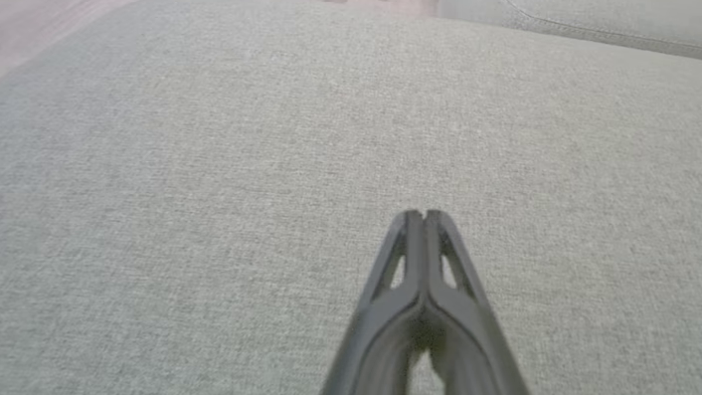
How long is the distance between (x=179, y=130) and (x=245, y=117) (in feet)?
0.11

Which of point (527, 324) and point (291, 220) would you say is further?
point (291, 220)

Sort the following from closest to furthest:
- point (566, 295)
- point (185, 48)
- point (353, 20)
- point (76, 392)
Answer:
1. point (76, 392)
2. point (566, 295)
3. point (185, 48)
4. point (353, 20)

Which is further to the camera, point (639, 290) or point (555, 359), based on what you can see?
point (639, 290)

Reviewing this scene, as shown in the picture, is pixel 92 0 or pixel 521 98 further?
pixel 92 0

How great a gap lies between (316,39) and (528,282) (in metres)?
0.25

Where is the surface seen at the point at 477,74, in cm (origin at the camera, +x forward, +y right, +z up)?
(32.6, 8.7, 8.6)

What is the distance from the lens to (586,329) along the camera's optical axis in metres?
0.18

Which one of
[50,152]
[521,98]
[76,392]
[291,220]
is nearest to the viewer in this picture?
[76,392]

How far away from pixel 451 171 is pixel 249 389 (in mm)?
137

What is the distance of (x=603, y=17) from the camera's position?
56.6 cm

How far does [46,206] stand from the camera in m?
0.22

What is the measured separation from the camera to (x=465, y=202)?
0.23 m

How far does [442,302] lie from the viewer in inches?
3.08

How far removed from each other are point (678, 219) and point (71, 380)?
0.26 m

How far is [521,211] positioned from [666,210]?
0.08 metres

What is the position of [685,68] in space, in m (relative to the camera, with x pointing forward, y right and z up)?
(0.374, 0.284, 0.111)

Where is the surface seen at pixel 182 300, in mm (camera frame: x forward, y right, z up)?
(189, -61, -38)

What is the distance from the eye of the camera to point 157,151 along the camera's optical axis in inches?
9.89

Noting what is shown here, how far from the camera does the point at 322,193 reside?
0.23 meters

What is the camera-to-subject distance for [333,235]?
21.1 centimetres

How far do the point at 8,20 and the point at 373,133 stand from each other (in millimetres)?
1252

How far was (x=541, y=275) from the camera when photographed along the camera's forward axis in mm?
197
